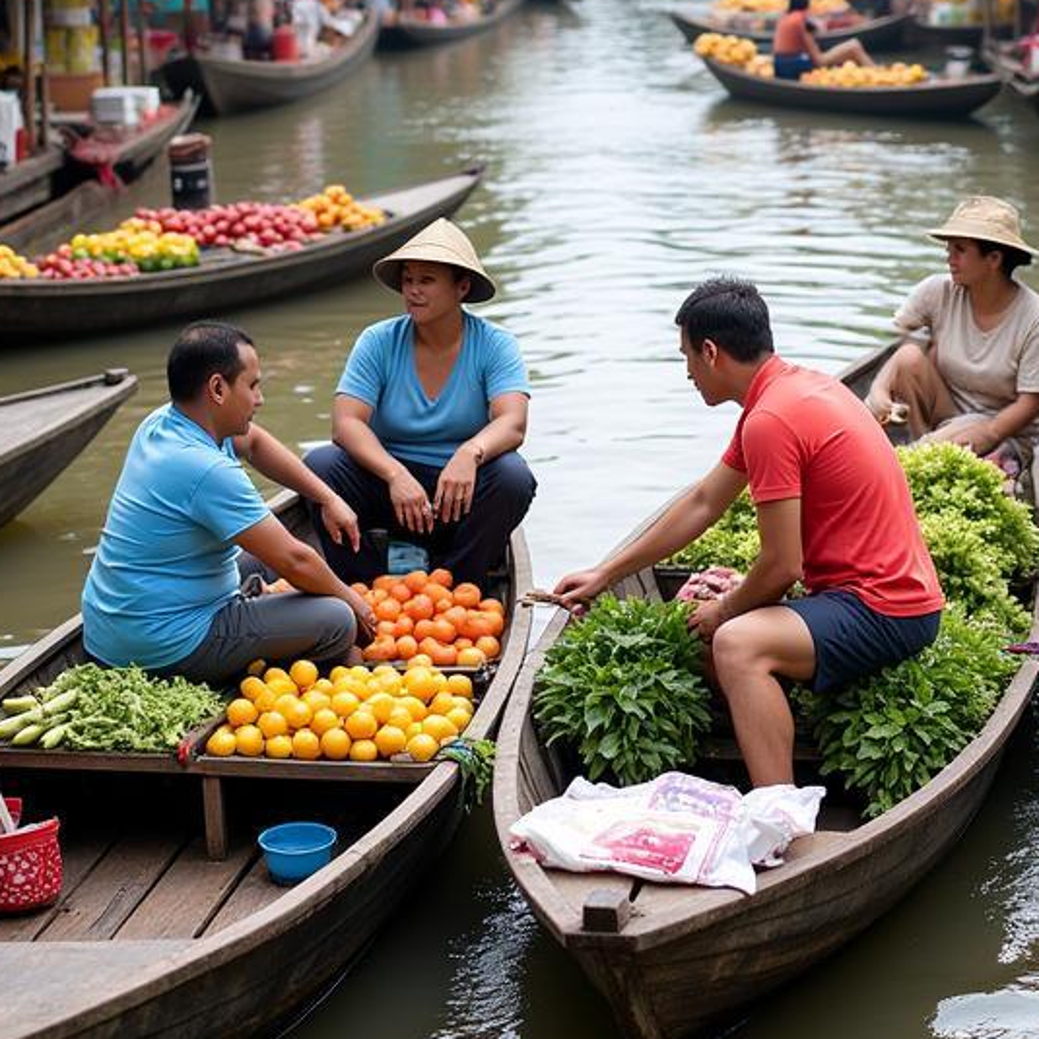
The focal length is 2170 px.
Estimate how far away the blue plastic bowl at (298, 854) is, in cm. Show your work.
Endpoints: (257, 847), (338, 847)
Actual size ≈ 21.0 cm
Size in the image = 338 - 257 = 81 px
Depth = focal length * actual size / size in the image = 2170 * 21.0 / 81 = 562.6 cm
